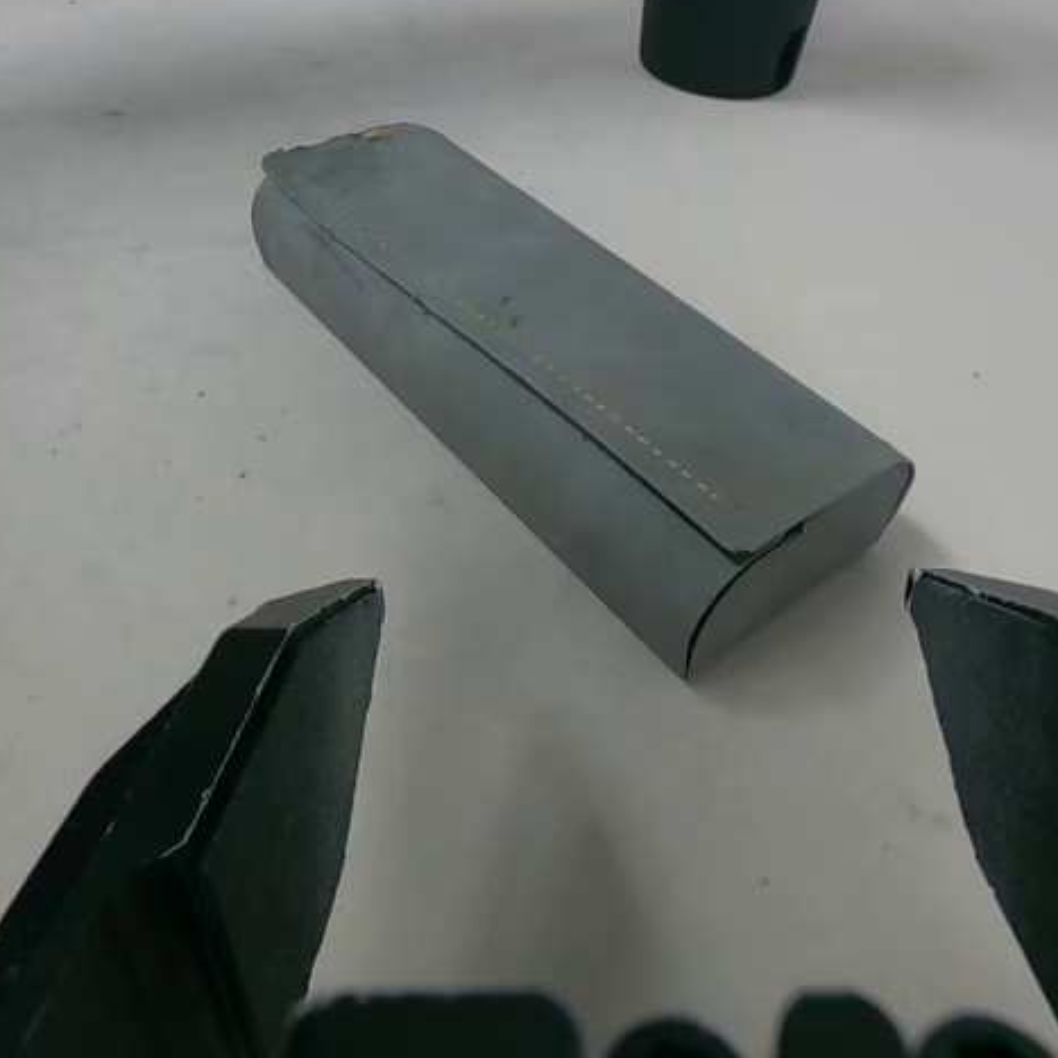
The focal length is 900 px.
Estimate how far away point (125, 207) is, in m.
0.224
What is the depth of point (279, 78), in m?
0.273
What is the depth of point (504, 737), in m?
0.136
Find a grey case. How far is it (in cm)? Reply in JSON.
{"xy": [696, 485], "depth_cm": 13.2}
